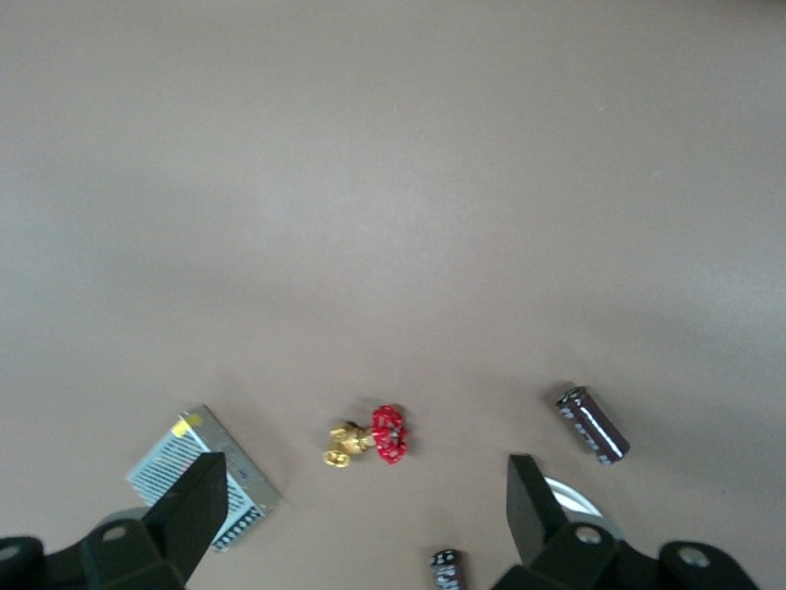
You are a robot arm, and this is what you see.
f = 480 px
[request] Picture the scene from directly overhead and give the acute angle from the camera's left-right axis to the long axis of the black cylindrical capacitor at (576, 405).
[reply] 50°
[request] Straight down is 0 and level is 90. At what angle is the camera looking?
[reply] 14°
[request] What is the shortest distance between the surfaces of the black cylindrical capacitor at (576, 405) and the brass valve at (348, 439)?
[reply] 16.2 cm
